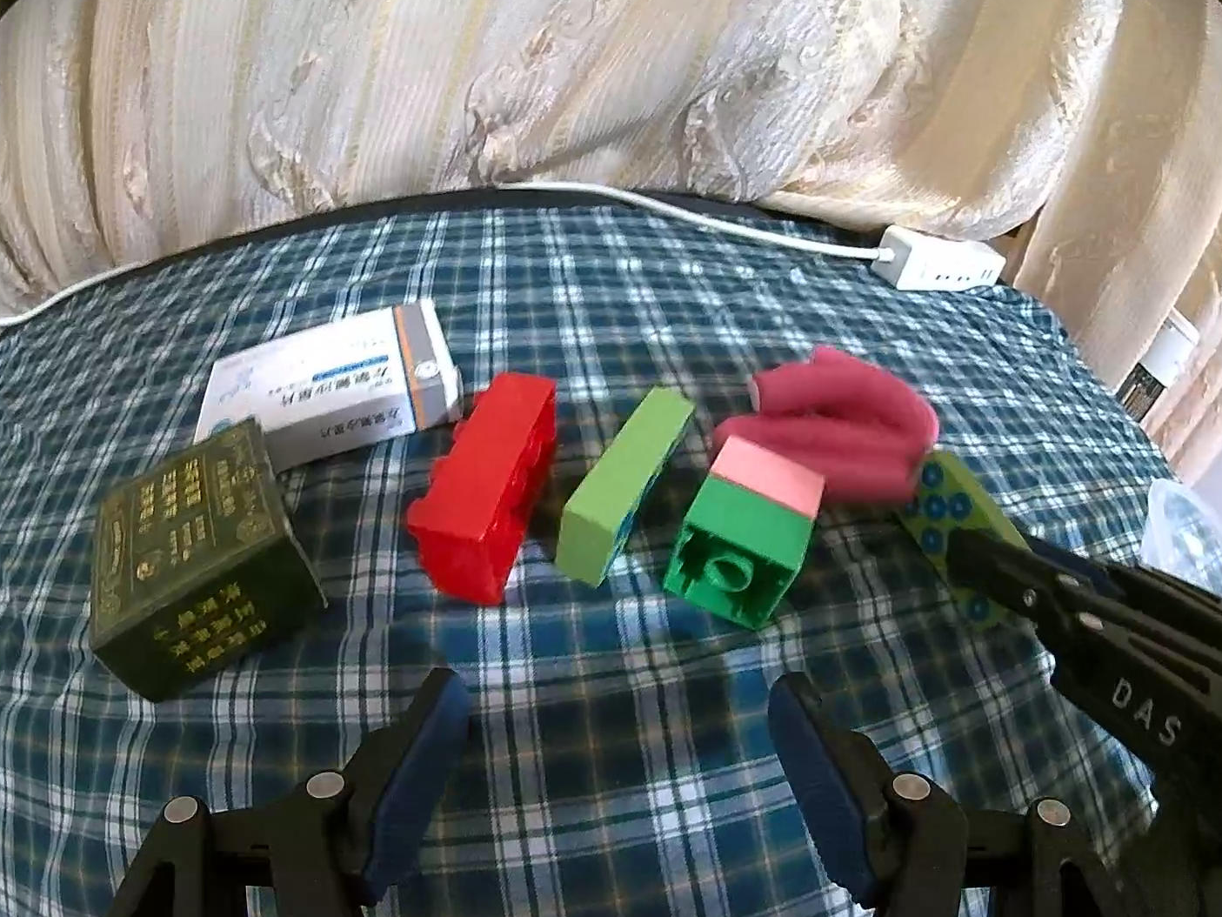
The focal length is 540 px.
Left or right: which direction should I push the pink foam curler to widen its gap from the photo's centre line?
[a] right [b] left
a
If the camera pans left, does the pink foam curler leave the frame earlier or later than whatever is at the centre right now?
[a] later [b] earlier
b
